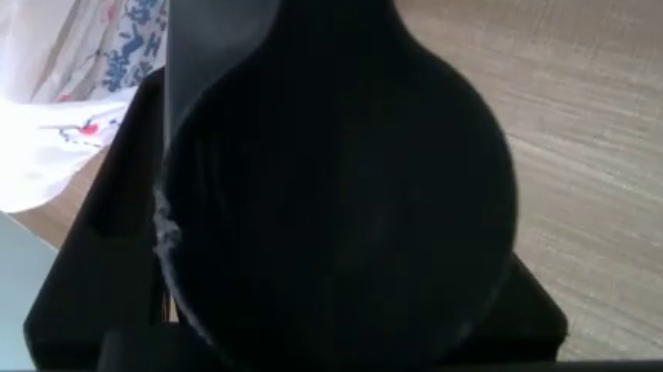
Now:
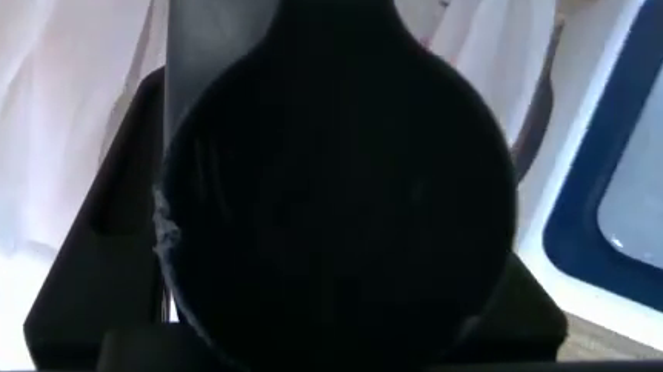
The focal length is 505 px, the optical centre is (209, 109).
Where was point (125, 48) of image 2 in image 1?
[61, 17]
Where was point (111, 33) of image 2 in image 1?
[54, 8]
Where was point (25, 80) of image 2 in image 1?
[4, 31]
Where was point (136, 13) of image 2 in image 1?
out of view
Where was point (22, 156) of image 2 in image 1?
out of view
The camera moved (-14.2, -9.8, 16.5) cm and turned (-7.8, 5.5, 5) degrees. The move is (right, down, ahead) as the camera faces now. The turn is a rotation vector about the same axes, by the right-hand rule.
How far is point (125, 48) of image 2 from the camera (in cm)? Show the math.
Match in image 1: (61, 17)
Lens distortion: small
Without the rotation = (61, 17) rotated by (7.8, -5.5, -5) degrees = (-11, -44)
Parallax in x = -11 - 125 = -136 px
Pixels from centre = -11 - 209 = -220 px
Depth = (focal length * move right - pixels from centre * move ahead) / parallax = (505 * (-14.2) - (-220) * 16.5) / (-136) = (-7171 - (-3630)) / (-136) = -3541 / (-136) = 26.0 cm
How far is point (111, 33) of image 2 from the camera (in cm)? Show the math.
Match in image 1: (54, 8)
Lens distortion: small
Without the rotation = (54, 8) rotated by (7.8, -5.5, -5) degrees = (-20, -54)
Parallax in x = -20 - 111 = -131 px
Pixels from centre = -20 - 209 = -229 px
Depth = (focal length * move right - pixels from centre * move ahead) / parallax = (505 * (-14.2) - (-229) * 16.5) / (-131) = (-7171 - (-3778.5)) / (-131) = -3392.5 / (-131) = 25.9 cm
